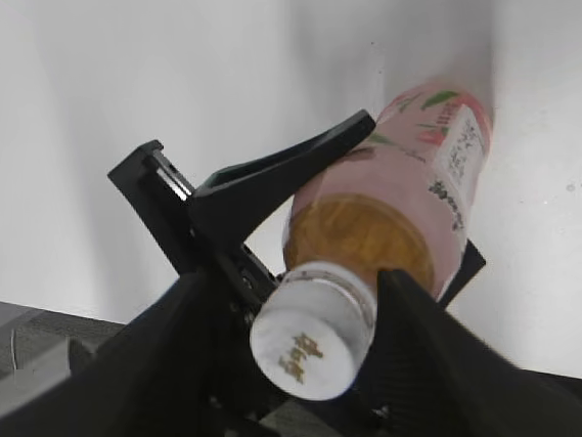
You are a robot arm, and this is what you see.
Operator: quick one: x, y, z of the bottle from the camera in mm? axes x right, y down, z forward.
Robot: [29, 2, 162]
